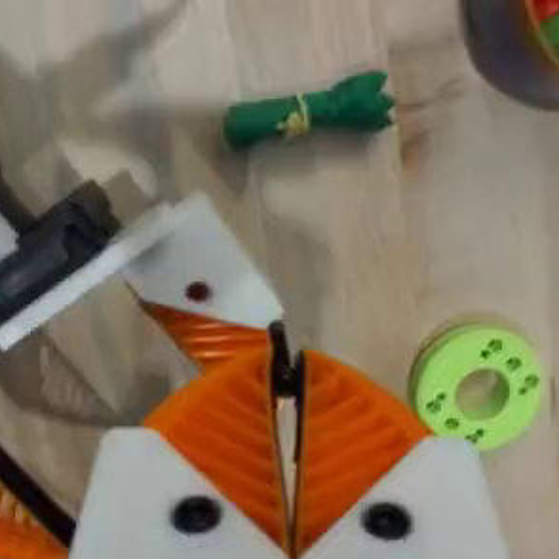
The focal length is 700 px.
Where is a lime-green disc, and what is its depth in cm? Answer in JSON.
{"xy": [483, 352], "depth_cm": 45.9}
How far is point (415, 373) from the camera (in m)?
0.466
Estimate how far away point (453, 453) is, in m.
0.156
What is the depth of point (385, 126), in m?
0.414
